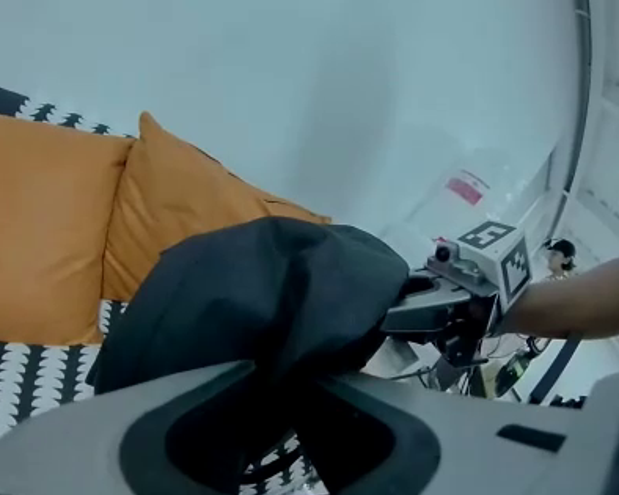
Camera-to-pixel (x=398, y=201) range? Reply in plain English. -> Pixel (x=398, y=201) lies at roughly 947 millimetres from the camera.
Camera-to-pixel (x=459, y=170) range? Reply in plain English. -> Pixel (x=459, y=170) lies at roughly 885 millimetres from the camera.
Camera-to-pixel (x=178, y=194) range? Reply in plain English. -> Pixel (x=178, y=194) lies at roughly 354 millimetres from the camera.
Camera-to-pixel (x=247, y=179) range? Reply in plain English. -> Pixel (x=247, y=179) lies at roughly 616 millimetres from the camera.
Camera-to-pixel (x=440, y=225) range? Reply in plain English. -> Pixel (x=440, y=225) lies at roughly 908 millimetres from the camera.
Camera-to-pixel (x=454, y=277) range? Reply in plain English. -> Pixel (x=454, y=277) lies at roughly 248 millimetres from the camera.
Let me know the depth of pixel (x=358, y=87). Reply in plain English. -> The camera depth at pixel (x=358, y=87) is 578 millimetres.
